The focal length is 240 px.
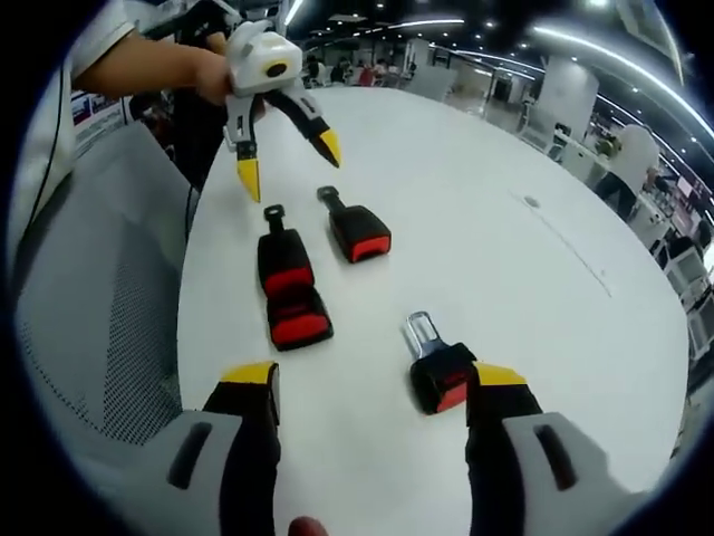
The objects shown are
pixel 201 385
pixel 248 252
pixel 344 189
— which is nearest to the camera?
pixel 201 385

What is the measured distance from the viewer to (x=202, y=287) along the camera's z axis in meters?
0.233

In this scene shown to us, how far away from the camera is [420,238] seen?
1.043 ft

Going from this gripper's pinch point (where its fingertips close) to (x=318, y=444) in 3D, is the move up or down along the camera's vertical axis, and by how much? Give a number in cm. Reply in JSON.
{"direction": "down", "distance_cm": 7.6}

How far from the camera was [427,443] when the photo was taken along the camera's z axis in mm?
148

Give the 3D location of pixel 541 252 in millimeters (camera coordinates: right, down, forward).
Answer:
(315, -27, 330)

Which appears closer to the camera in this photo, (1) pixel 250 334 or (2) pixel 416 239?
(1) pixel 250 334

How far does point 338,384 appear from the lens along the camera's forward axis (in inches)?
7.17

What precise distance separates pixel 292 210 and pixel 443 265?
22.9 cm

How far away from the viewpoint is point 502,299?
25.8 cm

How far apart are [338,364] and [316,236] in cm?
17.2

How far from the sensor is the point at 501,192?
1.416 ft

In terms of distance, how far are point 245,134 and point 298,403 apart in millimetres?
277

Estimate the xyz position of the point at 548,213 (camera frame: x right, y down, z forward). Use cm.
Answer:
(40.4, -11.8, 39.0)

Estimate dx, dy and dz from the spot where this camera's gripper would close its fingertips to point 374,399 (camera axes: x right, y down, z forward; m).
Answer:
(0.006, 0.047, 0.050)

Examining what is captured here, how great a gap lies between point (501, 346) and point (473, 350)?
0.037m

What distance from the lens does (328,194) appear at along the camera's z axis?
0.342 m

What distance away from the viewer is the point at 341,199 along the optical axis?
354 millimetres

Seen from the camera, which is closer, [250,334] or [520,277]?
[250,334]

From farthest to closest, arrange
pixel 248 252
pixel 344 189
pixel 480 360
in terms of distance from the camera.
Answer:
pixel 344 189 > pixel 248 252 > pixel 480 360

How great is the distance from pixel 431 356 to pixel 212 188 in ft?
1.511

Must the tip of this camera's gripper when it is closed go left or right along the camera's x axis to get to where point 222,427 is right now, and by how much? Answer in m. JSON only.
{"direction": "left", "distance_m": 0.048}

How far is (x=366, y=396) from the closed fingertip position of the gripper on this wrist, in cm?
6.8

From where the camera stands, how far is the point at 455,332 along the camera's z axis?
0.225 m

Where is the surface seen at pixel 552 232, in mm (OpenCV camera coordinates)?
(394, -73, 371)

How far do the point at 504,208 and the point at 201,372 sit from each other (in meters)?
0.531
